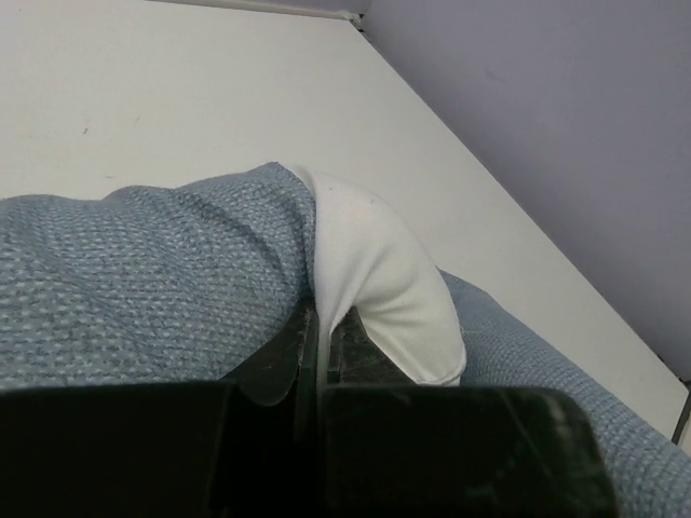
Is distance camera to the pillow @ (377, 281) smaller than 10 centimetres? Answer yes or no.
No
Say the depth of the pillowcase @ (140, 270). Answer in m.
About 0.120 metres
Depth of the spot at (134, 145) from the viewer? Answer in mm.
About 342 millimetres
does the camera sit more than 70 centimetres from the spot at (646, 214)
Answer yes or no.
No
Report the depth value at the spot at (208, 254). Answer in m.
About 0.131 metres
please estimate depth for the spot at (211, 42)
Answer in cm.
About 47.4 centimetres
